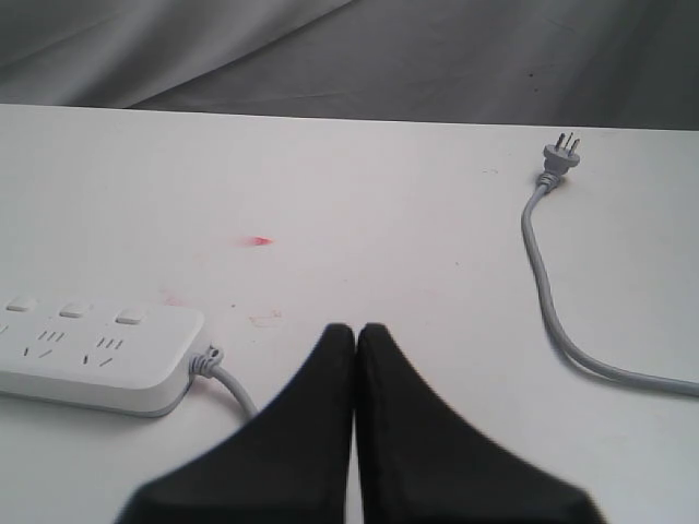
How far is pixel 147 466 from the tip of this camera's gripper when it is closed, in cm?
22.6

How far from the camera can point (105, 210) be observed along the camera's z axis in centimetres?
52.9

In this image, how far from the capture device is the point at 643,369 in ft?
1.10

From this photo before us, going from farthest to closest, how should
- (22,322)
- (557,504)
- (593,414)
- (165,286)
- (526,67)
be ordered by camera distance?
(526,67), (165,286), (22,322), (593,414), (557,504)

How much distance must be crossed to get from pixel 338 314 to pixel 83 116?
1.828ft

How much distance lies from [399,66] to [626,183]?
2.516 ft

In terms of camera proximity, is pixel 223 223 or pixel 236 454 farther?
pixel 223 223

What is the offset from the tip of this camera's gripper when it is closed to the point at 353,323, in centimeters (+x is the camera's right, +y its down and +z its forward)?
(0.2, 2.6, 25.9)

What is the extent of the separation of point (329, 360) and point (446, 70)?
1.18m

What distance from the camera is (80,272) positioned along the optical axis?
1.465 ft

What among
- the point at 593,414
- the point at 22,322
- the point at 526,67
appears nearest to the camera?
the point at 593,414

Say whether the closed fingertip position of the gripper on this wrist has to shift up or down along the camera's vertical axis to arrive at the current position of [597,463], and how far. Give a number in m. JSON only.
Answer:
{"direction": "down", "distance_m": 0.085}

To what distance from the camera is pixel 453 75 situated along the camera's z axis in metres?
1.19

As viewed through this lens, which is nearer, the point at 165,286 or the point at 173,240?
the point at 165,286

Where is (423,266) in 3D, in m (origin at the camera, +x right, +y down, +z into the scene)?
(0.060, 0.022, 0.429)

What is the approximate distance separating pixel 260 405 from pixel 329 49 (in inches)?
39.89

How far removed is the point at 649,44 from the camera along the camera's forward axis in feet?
3.54

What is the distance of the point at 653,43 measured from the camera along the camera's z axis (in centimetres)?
107.6

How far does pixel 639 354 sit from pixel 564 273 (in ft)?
0.28

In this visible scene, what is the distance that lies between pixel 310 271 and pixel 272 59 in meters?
0.92

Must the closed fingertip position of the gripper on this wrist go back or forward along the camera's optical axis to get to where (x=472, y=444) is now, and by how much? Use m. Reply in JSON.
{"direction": "back", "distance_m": 0.050}

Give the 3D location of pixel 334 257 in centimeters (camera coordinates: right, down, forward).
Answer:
(-1.1, 1.5, 44.6)

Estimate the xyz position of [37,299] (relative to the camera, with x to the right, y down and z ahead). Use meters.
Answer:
(-0.212, 0.042, 0.372)

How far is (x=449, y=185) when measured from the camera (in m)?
0.54

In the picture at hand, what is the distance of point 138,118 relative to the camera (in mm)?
734

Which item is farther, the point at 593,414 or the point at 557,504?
the point at 593,414

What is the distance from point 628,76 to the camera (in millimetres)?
1121
